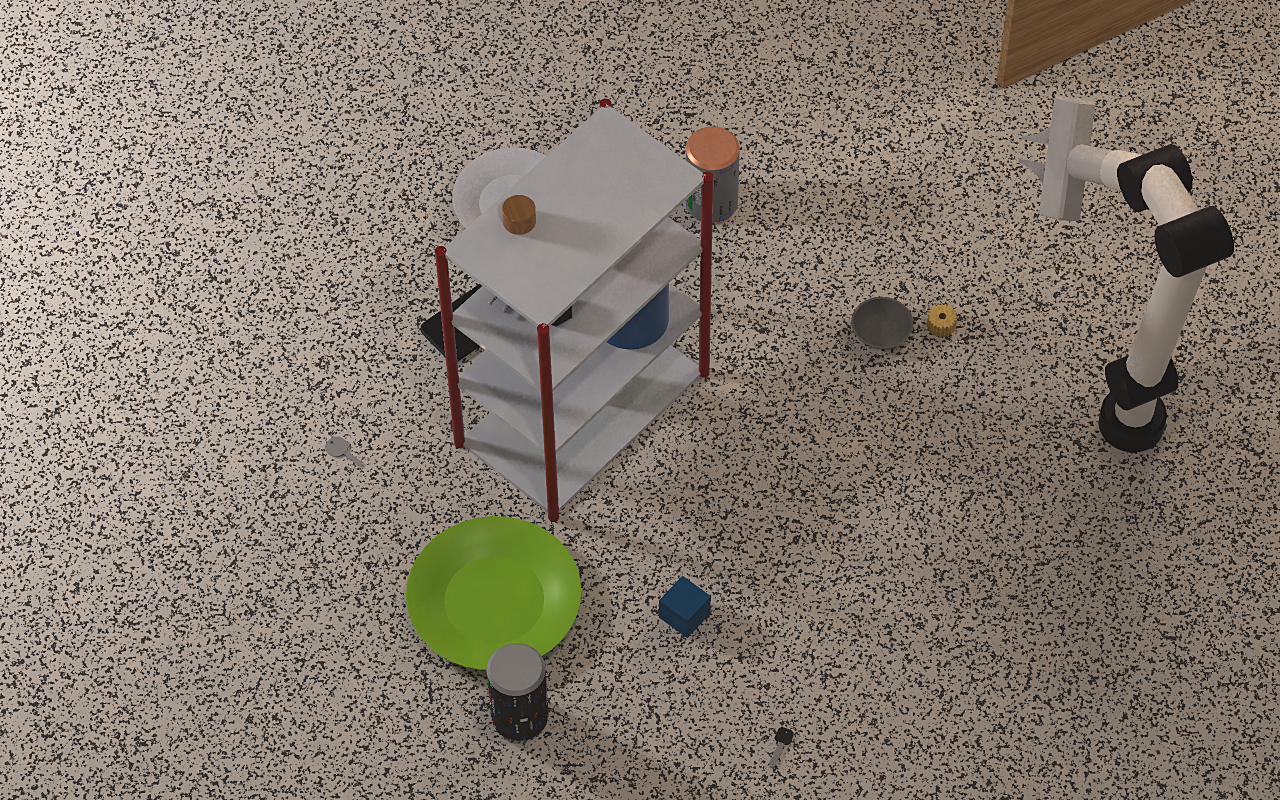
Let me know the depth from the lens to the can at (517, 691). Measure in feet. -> Roughly 12.5 ft.
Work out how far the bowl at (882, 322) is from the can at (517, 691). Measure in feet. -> Roughly 2.4 ft.
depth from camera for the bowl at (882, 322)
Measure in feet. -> Roughly 13.8 ft.
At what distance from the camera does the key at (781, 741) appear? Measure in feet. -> Roughly 12.8 ft.
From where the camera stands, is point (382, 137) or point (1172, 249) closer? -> Point (1172, 249).
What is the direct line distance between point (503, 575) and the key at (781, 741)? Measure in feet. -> Roughly 1.3 ft.
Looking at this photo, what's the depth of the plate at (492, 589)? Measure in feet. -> Roughly 13.2 ft.
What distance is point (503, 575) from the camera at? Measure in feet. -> Roughly 13.2 ft.
